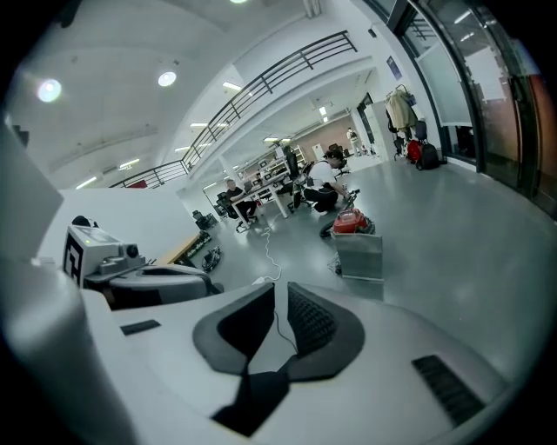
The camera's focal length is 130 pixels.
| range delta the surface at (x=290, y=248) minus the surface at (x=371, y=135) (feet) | -12.3 |
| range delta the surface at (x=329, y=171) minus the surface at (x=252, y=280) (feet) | 1.1 |
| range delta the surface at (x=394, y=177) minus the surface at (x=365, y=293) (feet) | 3.7 |
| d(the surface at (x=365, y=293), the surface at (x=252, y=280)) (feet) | 3.8 |
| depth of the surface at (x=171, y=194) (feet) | 11.3 |
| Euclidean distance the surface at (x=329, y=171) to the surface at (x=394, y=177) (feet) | 4.5 |
